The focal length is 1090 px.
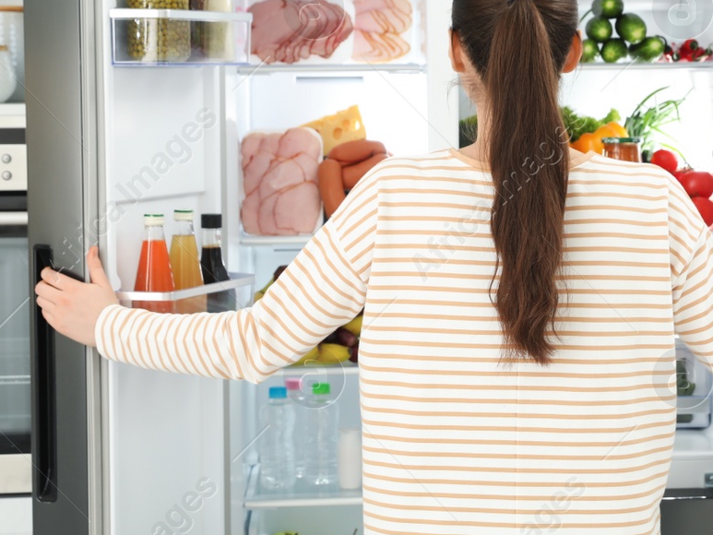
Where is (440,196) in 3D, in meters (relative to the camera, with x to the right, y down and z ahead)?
(0.09, -0.07, 1.15)

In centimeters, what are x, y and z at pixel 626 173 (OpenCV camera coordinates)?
(29, -10, 116)

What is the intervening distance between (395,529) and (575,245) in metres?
0.37

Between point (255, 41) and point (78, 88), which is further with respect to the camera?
point (255, 41)

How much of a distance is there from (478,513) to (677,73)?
1330mm

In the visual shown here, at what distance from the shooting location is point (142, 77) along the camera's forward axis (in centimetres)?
174

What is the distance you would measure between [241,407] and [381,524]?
922mm

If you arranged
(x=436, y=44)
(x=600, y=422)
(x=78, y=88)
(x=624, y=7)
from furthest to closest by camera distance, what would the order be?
(x=624, y=7) → (x=436, y=44) → (x=78, y=88) → (x=600, y=422)

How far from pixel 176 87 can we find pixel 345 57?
1.26ft

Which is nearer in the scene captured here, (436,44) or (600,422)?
(600,422)

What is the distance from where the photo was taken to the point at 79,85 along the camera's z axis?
1.53 meters

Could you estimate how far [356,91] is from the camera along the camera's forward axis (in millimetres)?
2264

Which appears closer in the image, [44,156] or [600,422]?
[600,422]

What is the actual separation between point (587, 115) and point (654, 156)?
0.76 feet

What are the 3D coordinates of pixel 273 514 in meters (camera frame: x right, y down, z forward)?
(-0.16, 0.49, 2.25)

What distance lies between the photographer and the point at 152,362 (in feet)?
4.71

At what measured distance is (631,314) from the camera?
45.1 inches

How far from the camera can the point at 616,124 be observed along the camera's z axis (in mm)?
2061

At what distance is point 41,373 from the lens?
1605 millimetres

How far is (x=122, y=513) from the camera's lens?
5.60 ft

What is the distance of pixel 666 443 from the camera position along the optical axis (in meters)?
1.21

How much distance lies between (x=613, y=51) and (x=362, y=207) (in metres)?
1.01

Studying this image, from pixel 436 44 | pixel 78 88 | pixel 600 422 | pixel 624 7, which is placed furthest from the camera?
pixel 624 7
